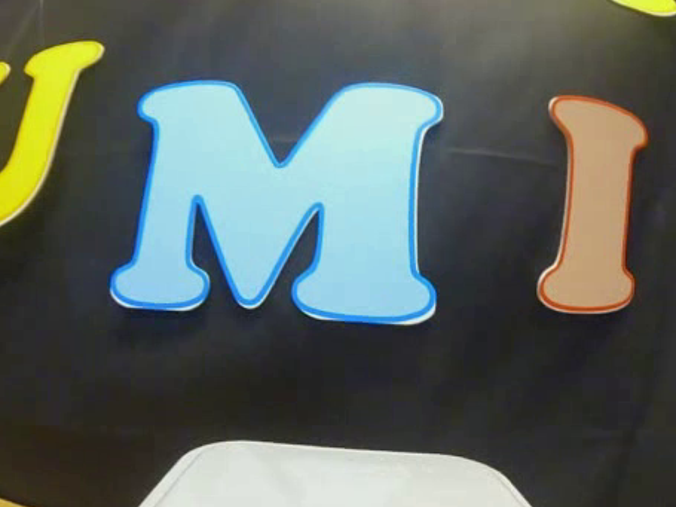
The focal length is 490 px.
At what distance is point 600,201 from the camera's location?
0.498 m

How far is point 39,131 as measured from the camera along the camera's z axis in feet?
1.556

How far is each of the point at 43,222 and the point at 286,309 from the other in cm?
31.9

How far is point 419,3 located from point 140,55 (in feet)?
1.146

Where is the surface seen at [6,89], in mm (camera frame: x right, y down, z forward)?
(-444, -279, 490)

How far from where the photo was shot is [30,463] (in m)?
0.470

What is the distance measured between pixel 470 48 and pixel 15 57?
60.7 cm

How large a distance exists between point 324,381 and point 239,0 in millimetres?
541

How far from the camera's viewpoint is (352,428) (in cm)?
47.7

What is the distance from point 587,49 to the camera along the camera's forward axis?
0.514 m

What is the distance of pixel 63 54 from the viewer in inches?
19.52

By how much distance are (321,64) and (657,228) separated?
1.543 ft

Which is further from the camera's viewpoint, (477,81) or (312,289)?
(477,81)

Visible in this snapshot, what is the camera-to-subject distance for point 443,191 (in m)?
0.482

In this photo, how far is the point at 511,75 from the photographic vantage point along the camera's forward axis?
50.4cm

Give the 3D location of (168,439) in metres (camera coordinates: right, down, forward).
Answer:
(-0.196, 0.232, 0.471)

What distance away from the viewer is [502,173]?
48.9 cm

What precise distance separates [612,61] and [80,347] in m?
0.785

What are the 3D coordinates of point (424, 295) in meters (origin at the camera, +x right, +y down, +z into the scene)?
(0.085, 0.045, 0.458)
